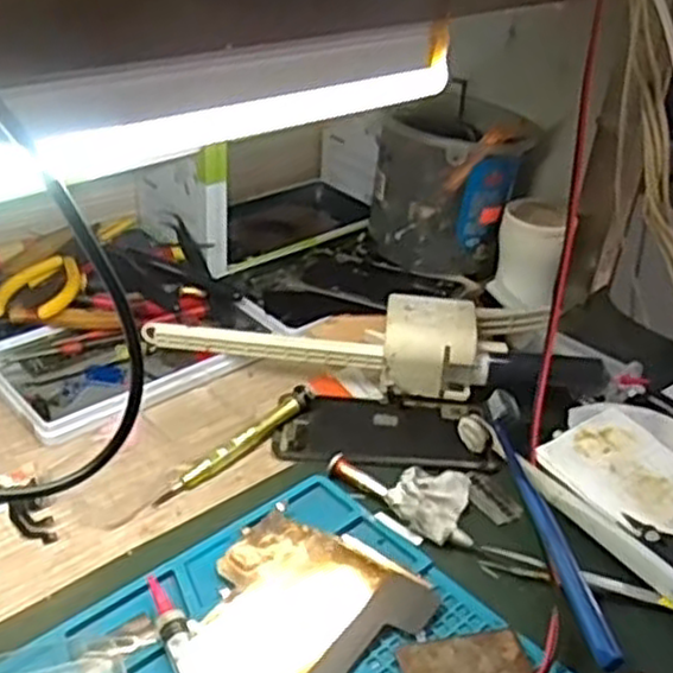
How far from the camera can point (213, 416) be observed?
55.5 centimetres

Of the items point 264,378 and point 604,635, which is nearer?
point 604,635

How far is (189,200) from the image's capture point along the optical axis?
0.649 metres

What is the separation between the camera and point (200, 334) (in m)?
0.579

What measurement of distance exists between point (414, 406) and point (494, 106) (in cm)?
29.8

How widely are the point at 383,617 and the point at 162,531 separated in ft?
0.434

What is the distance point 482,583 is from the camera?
44.8 cm

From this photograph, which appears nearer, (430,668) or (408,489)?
(430,668)

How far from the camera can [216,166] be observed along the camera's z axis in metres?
0.622

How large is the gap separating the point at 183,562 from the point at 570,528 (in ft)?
0.711

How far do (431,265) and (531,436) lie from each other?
8.21 inches

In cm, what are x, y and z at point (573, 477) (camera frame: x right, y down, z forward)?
(14.2, 8.4, 51.1)

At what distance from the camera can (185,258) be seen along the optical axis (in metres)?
0.663

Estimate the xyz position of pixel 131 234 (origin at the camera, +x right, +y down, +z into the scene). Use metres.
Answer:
(-0.170, -0.085, 0.712)

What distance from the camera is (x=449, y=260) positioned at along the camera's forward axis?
687mm

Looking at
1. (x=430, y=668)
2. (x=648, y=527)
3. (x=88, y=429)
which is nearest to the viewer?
(x=430, y=668)

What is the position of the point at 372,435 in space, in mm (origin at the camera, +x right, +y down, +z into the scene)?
(22, 62, 541)

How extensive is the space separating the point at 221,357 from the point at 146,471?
110 millimetres

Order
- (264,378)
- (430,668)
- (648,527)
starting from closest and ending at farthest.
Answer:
(430,668) → (648,527) → (264,378)

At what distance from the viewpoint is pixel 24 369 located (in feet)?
1.889

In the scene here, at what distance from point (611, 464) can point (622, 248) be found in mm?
203

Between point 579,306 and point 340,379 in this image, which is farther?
point 579,306

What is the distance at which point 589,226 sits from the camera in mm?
661
